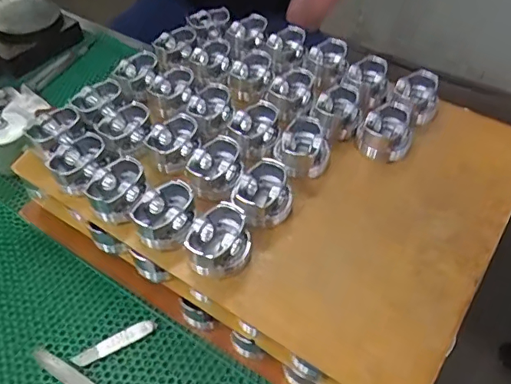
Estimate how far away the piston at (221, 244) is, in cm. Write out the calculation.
Endpoints: (220, 202), (220, 277)
Real size ≈ 9.2 cm
Size in the image = 277 − 202 = 75 px
Focal length ≈ 490 px
Depth = focal length × real size / size in the image = 490 × 9.2 / 75 = 60.1 cm
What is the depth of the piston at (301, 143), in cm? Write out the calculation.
Endpoints: (301, 115), (301, 177)
Real size ≈ 9.0 cm
Size in the image = 177 − 115 = 62 px
Depth = focal length × real size / size in the image = 490 × 9.0 / 62 = 71.1 cm
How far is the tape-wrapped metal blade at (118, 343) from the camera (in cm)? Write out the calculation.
Endpoints: (74, 364), (154, 323)
Real size ≈ 12.1 cm
Size in the image = √((154 − 74)² + (364 − 323)²) = 90 px
Depth = focal length × real size / size in the image = 490 × 12.1 / 90 = 65.9 cm
